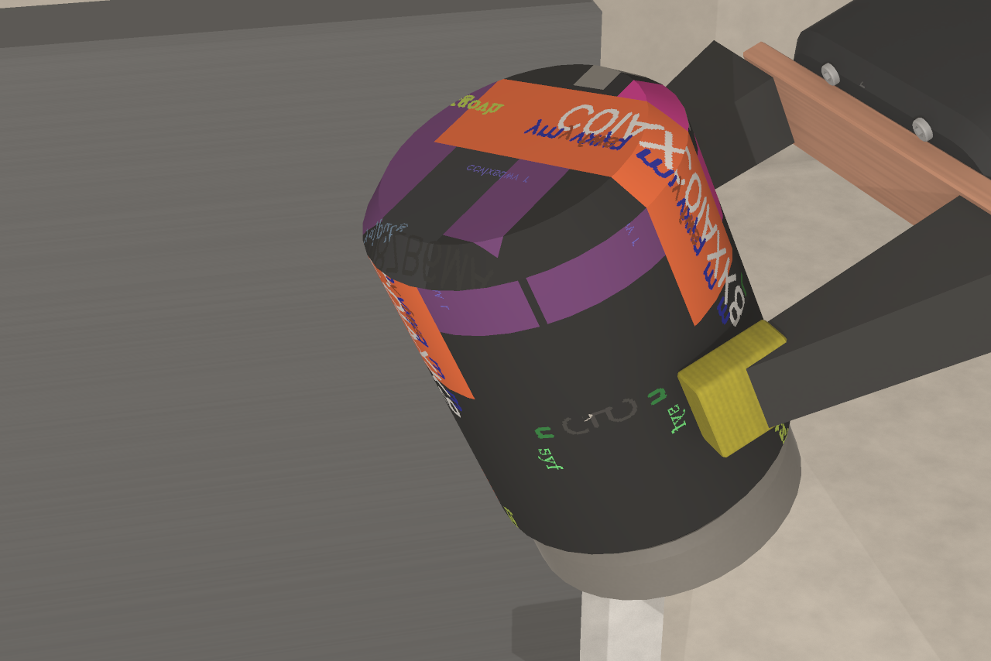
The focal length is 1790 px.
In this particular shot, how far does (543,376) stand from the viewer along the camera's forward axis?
336 millimetres

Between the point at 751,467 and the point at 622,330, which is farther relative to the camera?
the point at 751,467

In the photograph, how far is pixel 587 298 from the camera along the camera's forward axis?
0.325 metres

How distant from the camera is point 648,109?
0.337 meters

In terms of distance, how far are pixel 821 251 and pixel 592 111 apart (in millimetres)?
2680

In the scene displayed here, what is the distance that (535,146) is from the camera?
0.342m

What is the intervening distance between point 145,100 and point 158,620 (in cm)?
32.0

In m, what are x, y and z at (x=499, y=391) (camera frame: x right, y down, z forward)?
(0.001, 0.012, 0.342)

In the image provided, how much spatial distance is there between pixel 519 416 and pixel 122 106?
22.45 inches

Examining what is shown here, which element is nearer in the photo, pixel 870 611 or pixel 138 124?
pixel 138 124

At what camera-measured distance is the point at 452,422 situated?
100.5cm

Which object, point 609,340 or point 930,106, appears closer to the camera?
point 609,340

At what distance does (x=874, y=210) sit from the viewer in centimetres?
310.3

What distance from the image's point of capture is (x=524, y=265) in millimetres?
321

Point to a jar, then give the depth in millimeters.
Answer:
(582, 323), 328 millimeters

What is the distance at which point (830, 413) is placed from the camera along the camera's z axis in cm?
254.1

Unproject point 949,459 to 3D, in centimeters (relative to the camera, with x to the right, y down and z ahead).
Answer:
(62.1, 17.6, 244.2)
